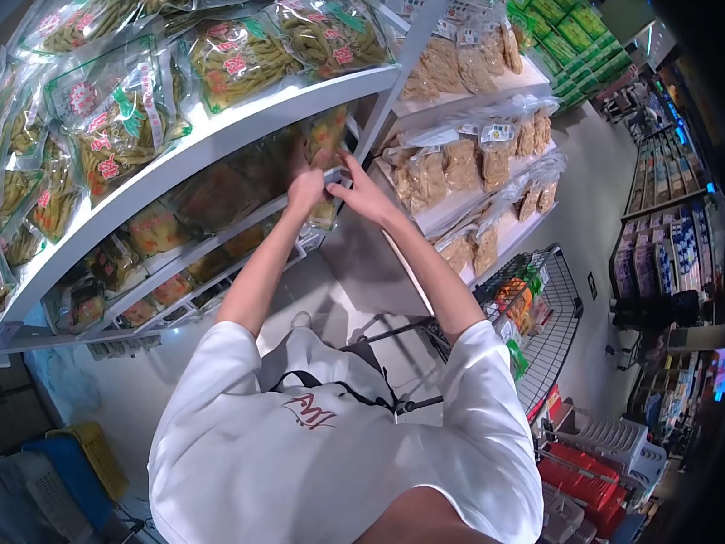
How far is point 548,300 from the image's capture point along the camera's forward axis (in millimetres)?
1152

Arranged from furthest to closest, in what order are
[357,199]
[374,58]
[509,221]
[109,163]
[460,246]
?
1. [509,221]
2. [460,246]
3. [357,199]
4. [374,58]
5. [109,163]

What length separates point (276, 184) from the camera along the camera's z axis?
49.6 cm

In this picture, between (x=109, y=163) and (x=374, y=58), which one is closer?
(x=109, y=163)

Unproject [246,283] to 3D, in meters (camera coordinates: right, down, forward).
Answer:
(-0.158, 0.016, 0.356)

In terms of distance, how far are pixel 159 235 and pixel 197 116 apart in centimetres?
28.6

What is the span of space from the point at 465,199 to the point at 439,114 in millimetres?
208

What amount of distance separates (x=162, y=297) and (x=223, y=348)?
54.5cm

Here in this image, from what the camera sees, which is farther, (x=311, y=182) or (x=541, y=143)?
(x=541, y=143)

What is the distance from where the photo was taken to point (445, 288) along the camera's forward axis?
368 millimetres

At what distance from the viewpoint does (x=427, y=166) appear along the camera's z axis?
0.53 m

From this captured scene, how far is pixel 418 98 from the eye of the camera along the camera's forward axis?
0.44 meters

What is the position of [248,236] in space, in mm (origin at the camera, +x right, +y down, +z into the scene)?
(-315, -100, 722)

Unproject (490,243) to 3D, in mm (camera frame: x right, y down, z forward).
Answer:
(368, -81, 737)

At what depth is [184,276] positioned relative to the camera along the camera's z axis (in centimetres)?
67.4

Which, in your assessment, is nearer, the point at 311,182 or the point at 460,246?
the point at 311,182

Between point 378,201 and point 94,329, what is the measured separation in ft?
2.06

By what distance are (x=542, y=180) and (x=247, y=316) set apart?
3.164ft

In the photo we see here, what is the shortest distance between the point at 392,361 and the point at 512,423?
4.466 feet

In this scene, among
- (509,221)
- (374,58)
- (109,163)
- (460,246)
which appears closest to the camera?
(109,163)

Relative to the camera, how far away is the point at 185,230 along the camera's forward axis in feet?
1.51

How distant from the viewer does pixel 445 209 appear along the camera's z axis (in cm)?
60.1

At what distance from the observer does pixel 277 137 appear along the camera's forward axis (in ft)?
1.45
